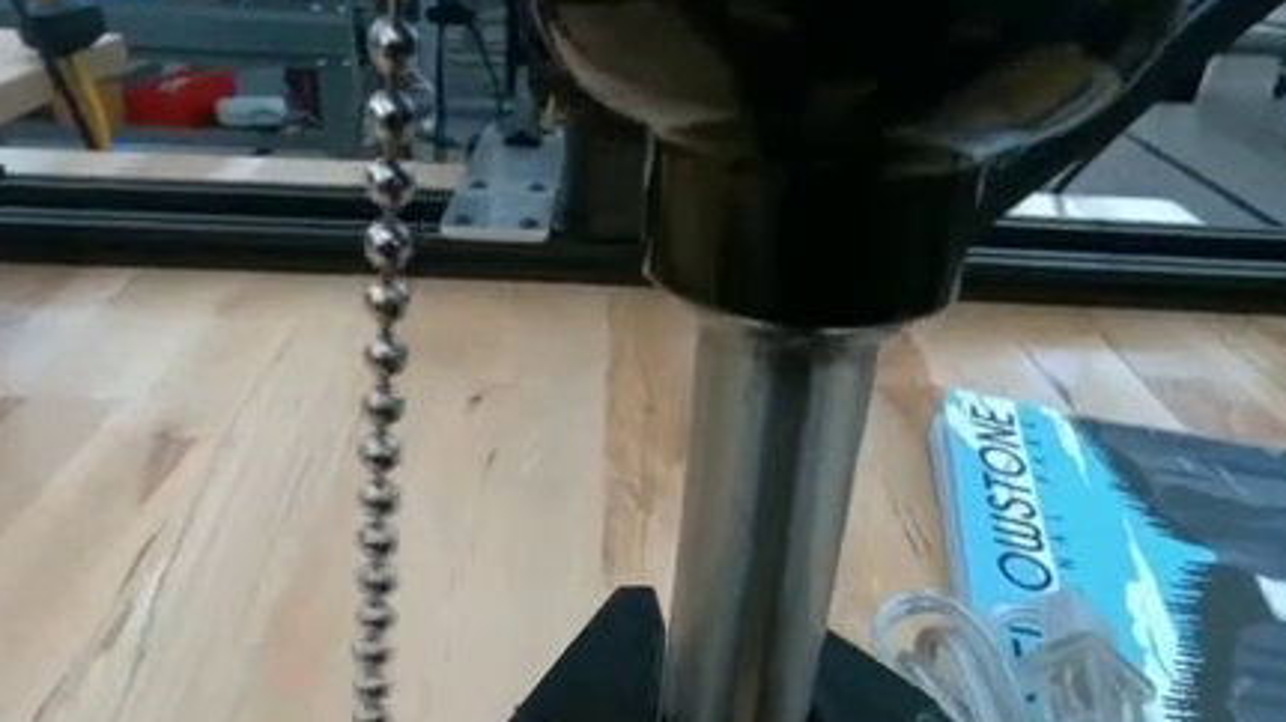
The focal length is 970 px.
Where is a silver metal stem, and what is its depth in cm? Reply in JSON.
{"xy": [783, 383], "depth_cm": 6.2}
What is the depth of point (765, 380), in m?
0.062
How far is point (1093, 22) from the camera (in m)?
0.050
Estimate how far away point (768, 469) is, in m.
0.065
